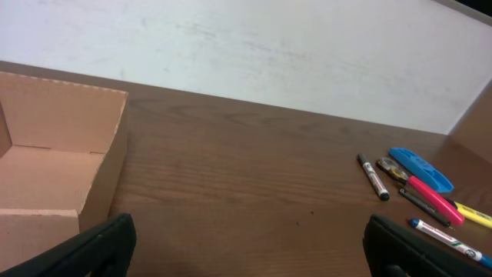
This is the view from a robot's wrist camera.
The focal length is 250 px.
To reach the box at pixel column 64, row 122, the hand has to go left.
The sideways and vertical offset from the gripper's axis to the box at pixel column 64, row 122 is 228 mm to the left and 45 mm down.
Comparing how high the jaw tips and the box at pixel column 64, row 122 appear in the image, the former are lower.
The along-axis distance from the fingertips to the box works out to 213 mm.
